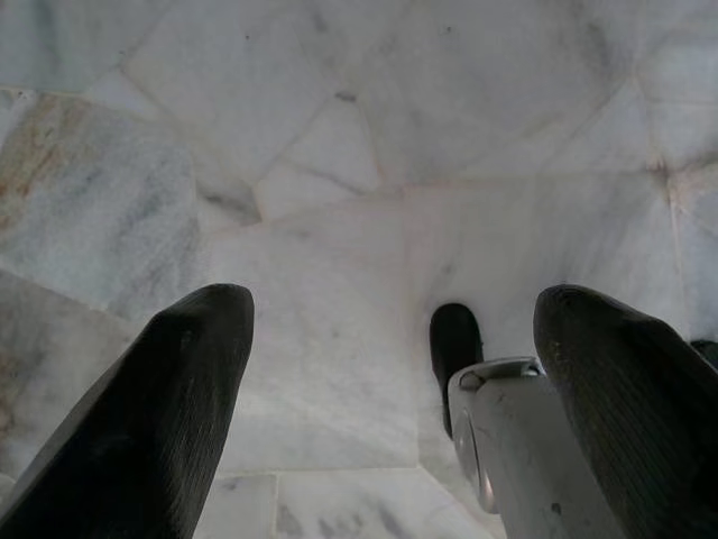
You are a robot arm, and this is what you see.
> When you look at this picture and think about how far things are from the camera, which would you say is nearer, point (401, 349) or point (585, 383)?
Point (585, 383) is nearer.
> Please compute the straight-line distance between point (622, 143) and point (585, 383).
Roughly 691 mm in a straight line.
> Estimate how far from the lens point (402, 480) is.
Depth: 683 mm.
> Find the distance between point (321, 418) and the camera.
It's 703 mm away.
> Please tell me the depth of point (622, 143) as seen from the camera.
It's 652 mm away.
